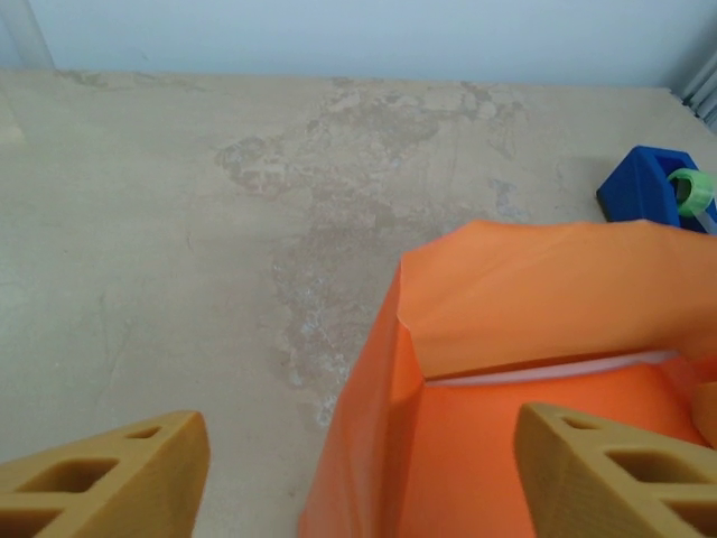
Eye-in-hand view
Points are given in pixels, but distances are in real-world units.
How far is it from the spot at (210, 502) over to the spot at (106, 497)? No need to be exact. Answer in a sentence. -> That's roughly 22 cm.
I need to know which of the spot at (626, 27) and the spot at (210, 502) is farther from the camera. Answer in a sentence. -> It would be the spot at (626, 27).
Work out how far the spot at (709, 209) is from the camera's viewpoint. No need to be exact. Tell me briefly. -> About 38 cm from the camera.
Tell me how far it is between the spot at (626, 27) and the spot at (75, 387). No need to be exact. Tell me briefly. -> About 79 cm.
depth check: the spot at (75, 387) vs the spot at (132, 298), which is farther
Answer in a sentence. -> It would be the spot at (132, 298).
